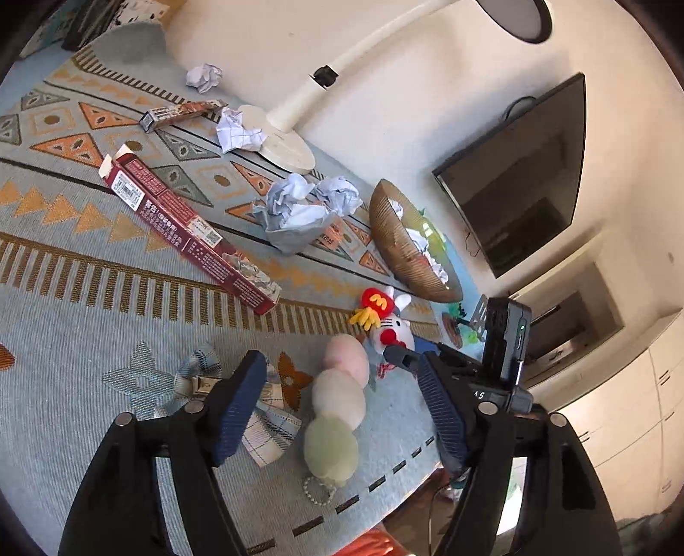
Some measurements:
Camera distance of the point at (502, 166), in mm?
531mm
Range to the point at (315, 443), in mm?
133mm
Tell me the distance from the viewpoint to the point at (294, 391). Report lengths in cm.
17cm
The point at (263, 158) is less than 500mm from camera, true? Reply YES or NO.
YES
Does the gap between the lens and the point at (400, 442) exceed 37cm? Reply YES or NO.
NO
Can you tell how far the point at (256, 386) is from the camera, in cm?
9cm
